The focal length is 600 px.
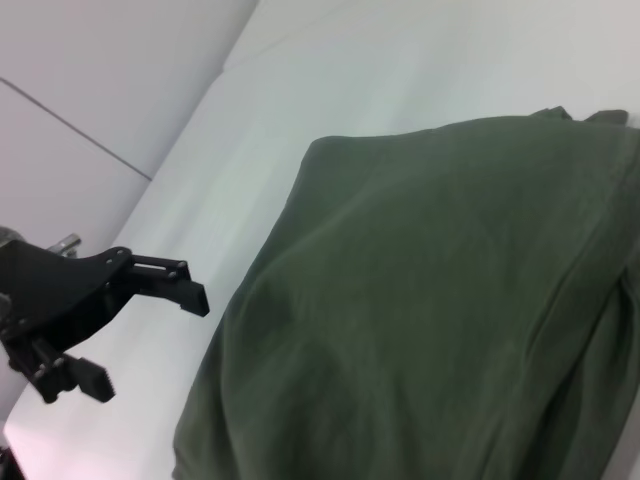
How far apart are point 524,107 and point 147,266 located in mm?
242

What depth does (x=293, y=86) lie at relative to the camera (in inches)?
26.89

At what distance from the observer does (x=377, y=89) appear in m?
0.52

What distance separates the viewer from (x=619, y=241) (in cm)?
22.1

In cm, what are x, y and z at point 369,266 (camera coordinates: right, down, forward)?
(2.1, 1.1, 29.3)

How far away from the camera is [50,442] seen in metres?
0.65

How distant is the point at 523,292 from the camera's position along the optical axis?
0.770ft

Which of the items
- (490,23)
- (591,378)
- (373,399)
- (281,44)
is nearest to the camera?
(591,378)

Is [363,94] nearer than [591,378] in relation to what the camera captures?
No

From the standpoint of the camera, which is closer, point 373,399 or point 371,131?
point 373,399

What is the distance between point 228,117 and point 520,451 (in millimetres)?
674

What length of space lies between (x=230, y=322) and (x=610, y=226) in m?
0.23

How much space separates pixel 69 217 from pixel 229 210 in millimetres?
385

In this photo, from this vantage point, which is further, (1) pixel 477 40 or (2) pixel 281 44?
(2) pixel 281 44

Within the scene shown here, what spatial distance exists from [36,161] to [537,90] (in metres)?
0.73

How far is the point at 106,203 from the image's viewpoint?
92.4cm

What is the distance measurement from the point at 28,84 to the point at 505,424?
0.84m

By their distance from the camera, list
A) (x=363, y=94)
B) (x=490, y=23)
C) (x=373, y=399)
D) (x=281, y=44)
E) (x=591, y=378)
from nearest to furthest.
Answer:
(x=591, y=378)
(x=373, y=399)
(x=490, y=23)
(x=363, y=94)
(x=281, y=44)

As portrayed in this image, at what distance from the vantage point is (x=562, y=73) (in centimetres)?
35.2

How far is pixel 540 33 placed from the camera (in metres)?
0.39

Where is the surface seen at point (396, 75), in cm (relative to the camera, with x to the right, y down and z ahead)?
(5.9, -14.0, 50.8)

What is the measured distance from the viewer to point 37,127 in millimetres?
862

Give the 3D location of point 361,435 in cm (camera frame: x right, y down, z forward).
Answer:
(1.6, 8.4, 26.4)
